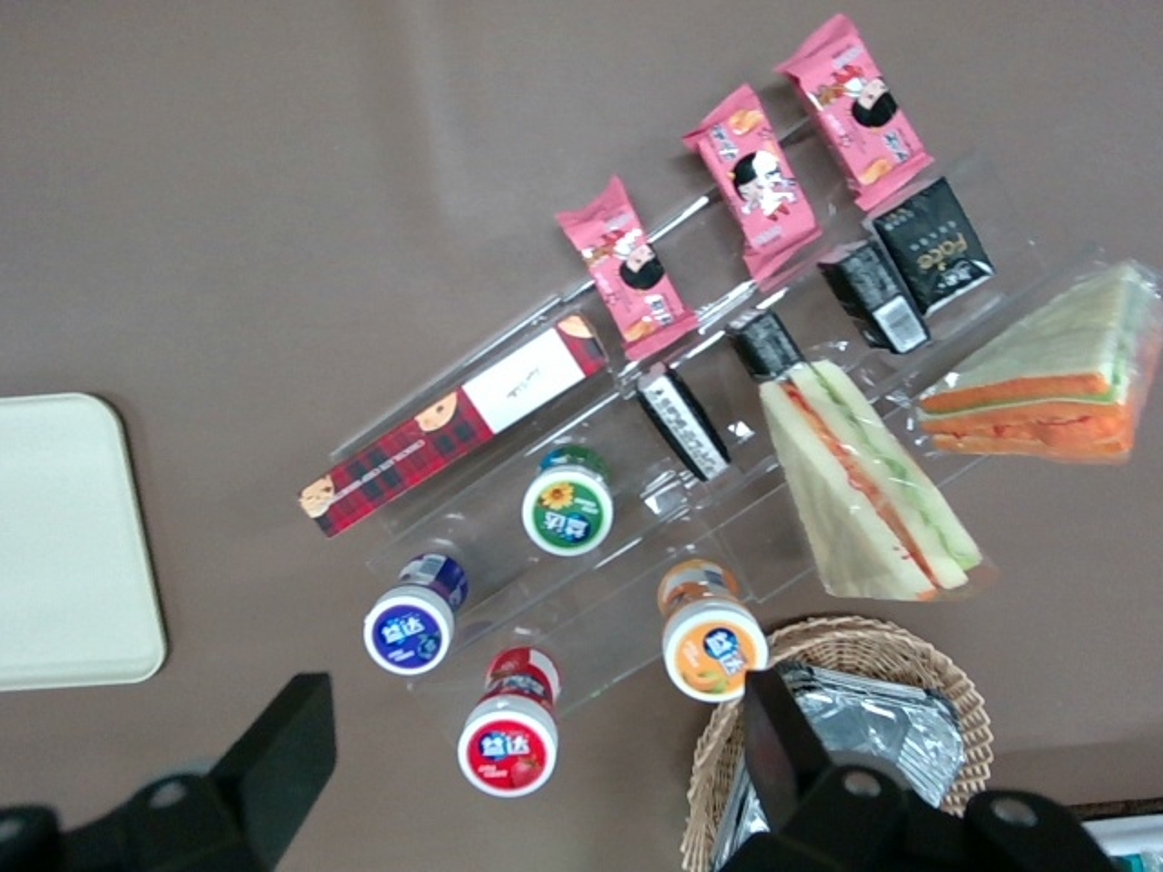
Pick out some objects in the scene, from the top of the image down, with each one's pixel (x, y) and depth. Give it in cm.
1. pink snack packet: [838, 82]; 47.3 cm
2. pink snack packet: [738, 144]; 48.3 cm
3. pink snack packet: [607, 233]; 49.7 cm
4. small black box: [929, 237]; 44.0 cm
5. small black box: [862, 277]; 42.3 cm
6. small black box: [762, 342]; 43.2 cm
7. red plaid cookie box: [547, 366]; 47.0 cm
8. wrapped sandwich: [1069, 380]; 33.0 cm
9. small black box: [665, 398]; 44.0 cm
10. wrapped sandwich: [876, 525]; 35.8 cm
11. white tray: [79, 605]; 62.9 cm
12. clear plastic display rack: [596, 614]; 61.5 cm
13. orange lidded bottle: [711, 638]; 37.4 cm
14. wicker basket: [849, 644]; 58.8 cm
15. silver foil packet: [911, 734]; 54.3 cm

